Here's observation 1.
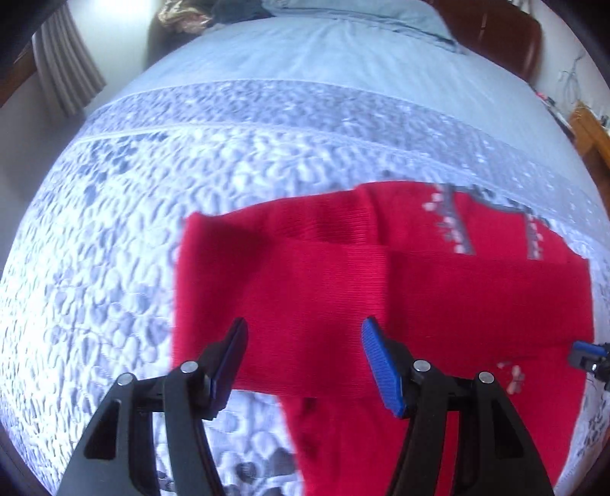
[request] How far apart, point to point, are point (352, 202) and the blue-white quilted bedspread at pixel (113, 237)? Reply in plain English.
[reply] distance from point (352, 202) to the blue-white quilted bedspread at pixel (113, 237) is roughly 25.1cm
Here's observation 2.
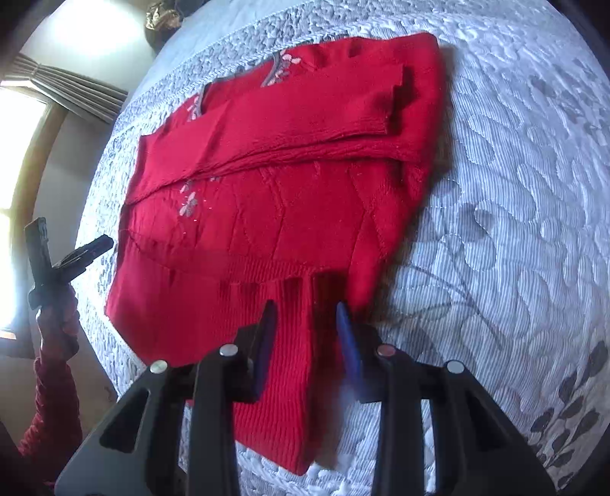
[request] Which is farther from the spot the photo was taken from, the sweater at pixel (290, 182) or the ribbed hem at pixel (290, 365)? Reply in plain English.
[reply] As for the sweater at pixel (290, 182) and the ribbed hem at pixel (290, 365), the farther away is the sweater.
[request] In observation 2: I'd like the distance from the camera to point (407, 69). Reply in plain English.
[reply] Point (407, 69) appears at a camera distance of 13.4cm.
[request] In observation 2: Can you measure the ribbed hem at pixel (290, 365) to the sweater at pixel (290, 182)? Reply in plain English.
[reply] The ribbed hem at pixel (290, 365) and the sweater at pixel (290, 182) sit about 13.3cm from each other.
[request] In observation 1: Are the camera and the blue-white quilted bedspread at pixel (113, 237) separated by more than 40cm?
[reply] No
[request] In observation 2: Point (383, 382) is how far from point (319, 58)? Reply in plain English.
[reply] The distance separating point (319, 58) and point (383, 382) is roughly 28.7cm.
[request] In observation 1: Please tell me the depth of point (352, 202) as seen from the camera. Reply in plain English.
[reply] The camera sees point (352, 202) at a depth of 21.1cm.
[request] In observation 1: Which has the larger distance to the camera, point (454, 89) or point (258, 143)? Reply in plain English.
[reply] Depth comparison of point (454, 89) and point (258, 143): the farther is point (454, 89).
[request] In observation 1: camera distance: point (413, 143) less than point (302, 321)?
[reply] No
